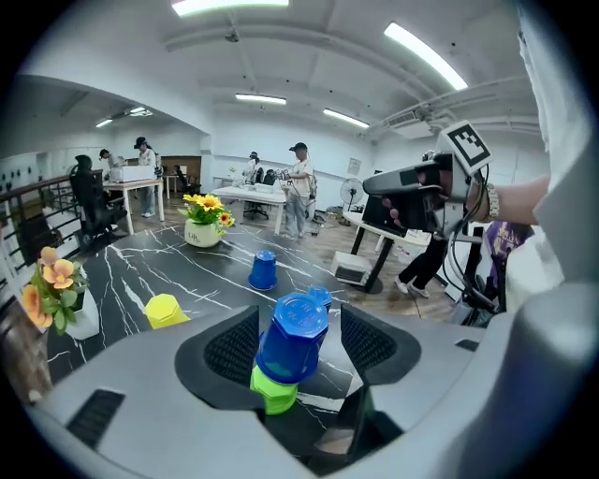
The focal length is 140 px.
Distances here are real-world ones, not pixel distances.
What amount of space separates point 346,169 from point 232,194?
4793 mm

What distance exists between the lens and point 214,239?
0.447 metres

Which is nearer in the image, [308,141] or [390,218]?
[390,218]

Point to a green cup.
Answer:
[272, 390]

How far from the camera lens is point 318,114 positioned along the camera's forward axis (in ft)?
12.519

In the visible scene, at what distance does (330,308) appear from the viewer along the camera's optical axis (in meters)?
0.318

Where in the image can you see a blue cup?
(293, 332)

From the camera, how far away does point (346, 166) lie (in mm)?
4901

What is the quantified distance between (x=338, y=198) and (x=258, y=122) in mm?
4005

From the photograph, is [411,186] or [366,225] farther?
[366,225]

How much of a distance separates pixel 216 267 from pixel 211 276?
0.042m

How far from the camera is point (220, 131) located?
12.409ft

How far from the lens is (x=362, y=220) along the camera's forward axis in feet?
4.368

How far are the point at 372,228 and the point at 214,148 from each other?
5.466 m

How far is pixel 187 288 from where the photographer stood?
0.863ft

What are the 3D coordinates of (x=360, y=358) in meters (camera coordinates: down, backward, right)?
(0.067, -0.060, 0.034)

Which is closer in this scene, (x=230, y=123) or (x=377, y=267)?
(x=377, y=267)

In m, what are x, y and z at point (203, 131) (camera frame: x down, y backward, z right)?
(-3.350, -3.314, -3.026)

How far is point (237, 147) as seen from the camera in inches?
161.88
